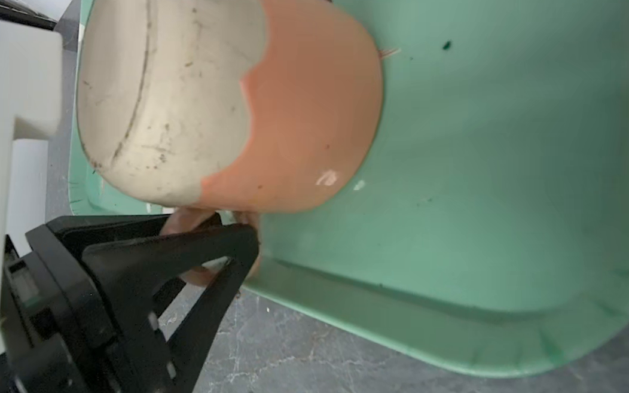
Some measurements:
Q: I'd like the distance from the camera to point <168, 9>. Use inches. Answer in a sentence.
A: It's 4.3 inches away.
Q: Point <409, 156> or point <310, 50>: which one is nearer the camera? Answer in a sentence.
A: Point <310, 50> is closest.
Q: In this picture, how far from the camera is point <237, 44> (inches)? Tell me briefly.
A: Looks like 4.7 inches.
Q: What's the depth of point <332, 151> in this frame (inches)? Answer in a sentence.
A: It's 6.2 inches away.
